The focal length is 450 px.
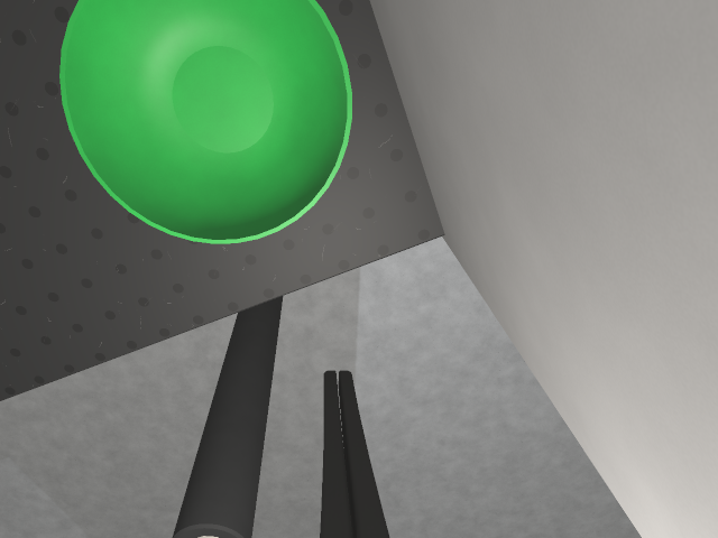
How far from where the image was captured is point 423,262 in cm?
130.2

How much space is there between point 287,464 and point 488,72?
1693 millimetres

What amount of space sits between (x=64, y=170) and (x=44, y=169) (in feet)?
0.049

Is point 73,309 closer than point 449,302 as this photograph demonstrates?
Yes

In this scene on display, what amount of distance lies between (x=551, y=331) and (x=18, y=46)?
14.22 inches

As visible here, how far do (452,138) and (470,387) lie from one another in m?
1.416

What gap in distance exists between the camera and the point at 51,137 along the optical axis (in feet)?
1.019

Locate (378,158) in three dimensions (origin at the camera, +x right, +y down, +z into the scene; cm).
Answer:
(1.4, -8.2, 34.1)

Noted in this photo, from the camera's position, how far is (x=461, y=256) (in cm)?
32.6

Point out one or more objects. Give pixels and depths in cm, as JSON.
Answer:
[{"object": "bowl", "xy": [208, 110], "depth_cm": 31.0}]

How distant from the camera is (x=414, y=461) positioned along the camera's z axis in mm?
1652

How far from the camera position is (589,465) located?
5.652ft

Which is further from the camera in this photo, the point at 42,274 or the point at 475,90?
the point at 42,274

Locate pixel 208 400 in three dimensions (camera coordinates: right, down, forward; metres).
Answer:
(-0.500, 0.436, 1.460)

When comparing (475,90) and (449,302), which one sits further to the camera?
(449,302)

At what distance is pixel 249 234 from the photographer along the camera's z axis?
30.3 cm

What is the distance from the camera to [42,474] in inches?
61.12

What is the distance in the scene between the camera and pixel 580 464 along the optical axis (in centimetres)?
171.7
